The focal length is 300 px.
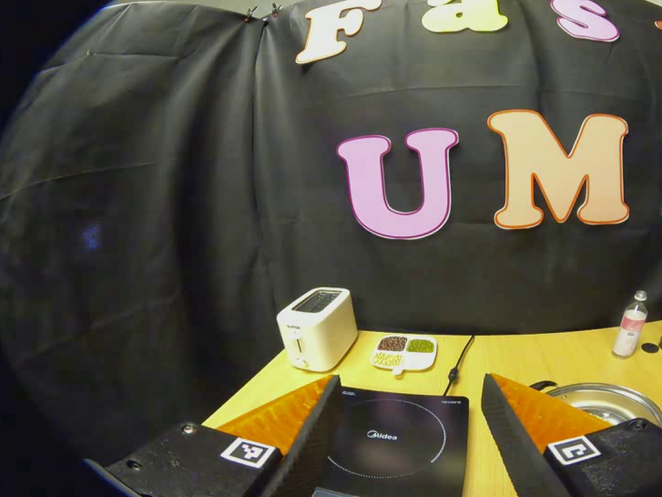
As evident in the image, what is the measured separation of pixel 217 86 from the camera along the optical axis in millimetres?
709

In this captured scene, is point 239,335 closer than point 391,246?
No

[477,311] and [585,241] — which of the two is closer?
[585,241]

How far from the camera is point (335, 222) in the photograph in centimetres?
75.0

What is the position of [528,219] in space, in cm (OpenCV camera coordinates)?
(41.8, -7.6, 51.6)

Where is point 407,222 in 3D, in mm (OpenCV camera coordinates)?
(177, -68, 659)

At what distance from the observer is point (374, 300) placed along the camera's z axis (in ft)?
2.465

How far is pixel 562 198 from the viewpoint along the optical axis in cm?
46.5

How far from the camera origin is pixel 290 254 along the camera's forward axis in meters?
0.838

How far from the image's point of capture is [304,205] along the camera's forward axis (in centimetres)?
78.3

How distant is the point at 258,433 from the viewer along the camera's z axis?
86mm

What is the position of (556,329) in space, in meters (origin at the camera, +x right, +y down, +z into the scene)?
(0.551, 0.239, 0.540)

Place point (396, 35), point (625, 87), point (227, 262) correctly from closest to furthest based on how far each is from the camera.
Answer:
point (625, 87)
point (396, 35)
point (227, 262)

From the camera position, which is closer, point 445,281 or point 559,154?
point 559,154

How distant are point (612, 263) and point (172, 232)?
1.092 metres

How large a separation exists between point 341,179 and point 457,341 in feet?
1.806

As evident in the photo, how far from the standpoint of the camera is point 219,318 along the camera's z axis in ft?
2.640

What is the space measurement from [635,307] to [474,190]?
18.83 inches

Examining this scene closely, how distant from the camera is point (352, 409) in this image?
434mm

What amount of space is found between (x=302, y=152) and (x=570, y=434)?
0.804 meters

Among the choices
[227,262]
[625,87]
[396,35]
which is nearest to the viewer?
[625,87]

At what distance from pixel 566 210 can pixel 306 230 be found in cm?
65.4

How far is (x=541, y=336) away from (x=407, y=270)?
40.6 centimetres
